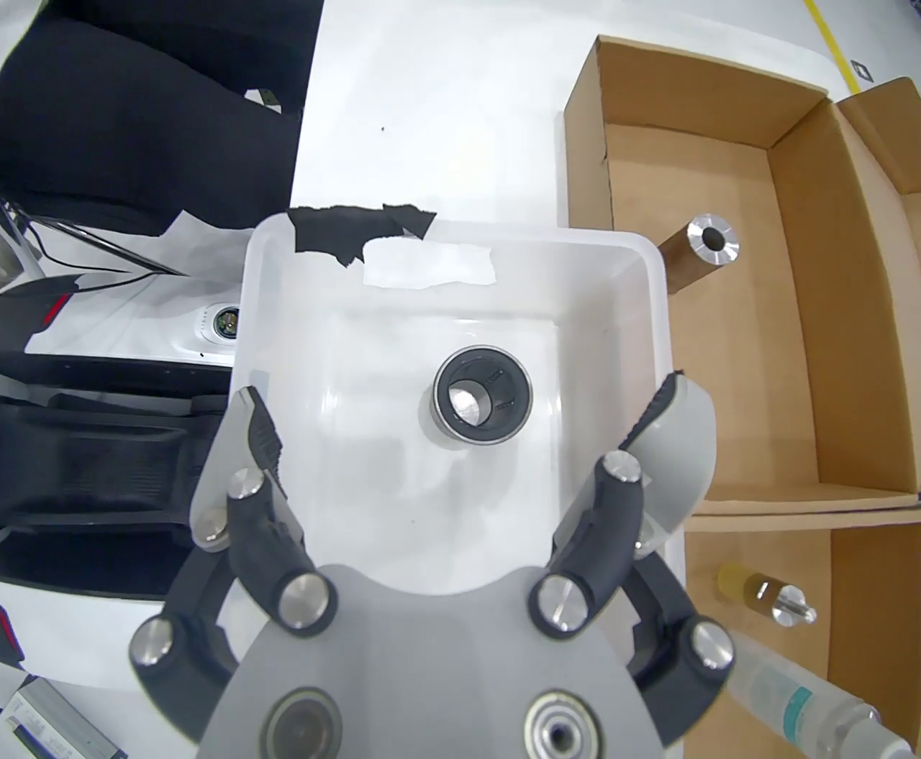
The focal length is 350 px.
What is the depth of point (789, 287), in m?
0.274
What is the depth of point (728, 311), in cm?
26.5
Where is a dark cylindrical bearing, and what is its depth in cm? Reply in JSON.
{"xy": [481, 391], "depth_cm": 24.1}
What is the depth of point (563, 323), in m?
0.252
